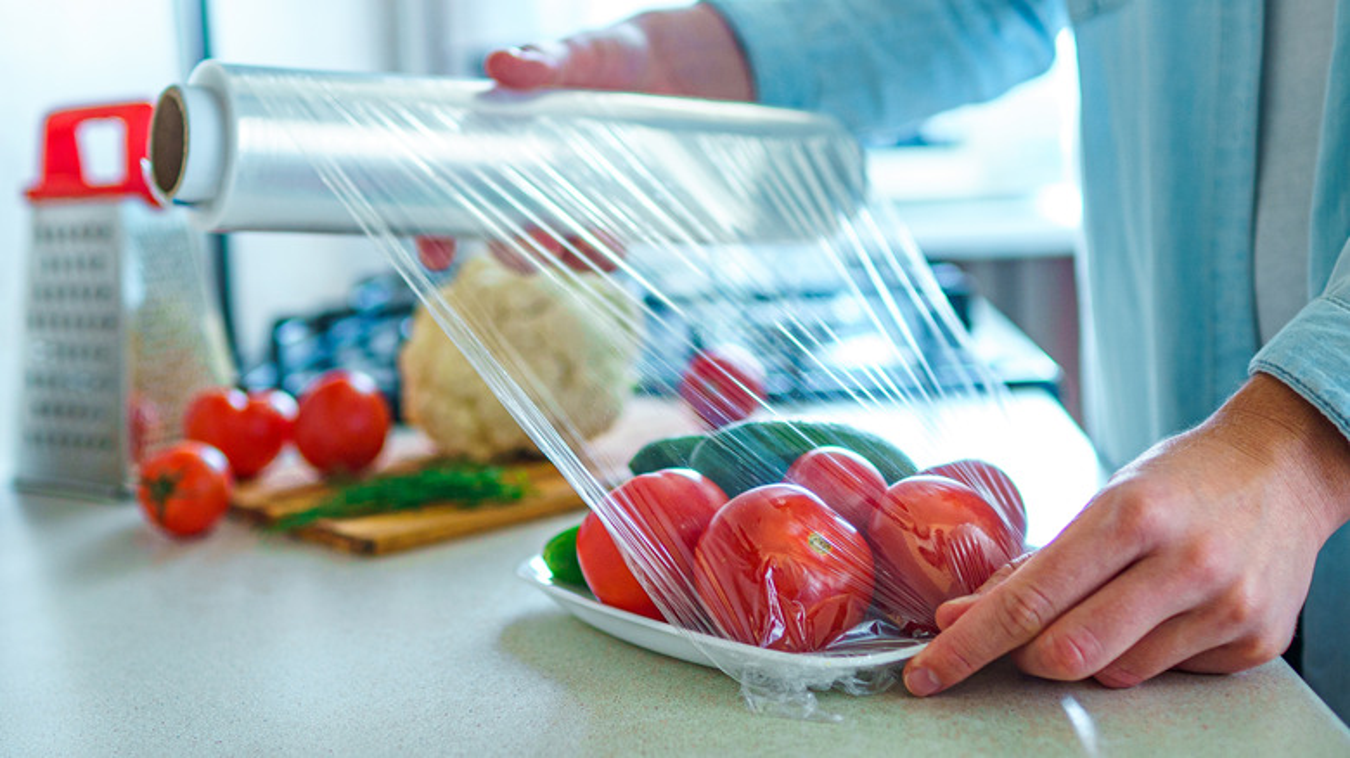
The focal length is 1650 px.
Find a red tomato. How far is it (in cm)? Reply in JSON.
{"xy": [783, 570], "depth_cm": 60.9}
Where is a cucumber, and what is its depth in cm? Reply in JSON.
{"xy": [783, 447], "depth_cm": 65.9}
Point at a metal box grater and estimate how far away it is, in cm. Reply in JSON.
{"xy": [109, 319], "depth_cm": 101.8}
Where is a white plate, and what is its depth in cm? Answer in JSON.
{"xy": [713, 646], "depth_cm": 61.9}
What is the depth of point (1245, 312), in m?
0.79
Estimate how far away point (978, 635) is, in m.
0.59
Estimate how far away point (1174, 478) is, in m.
0.57
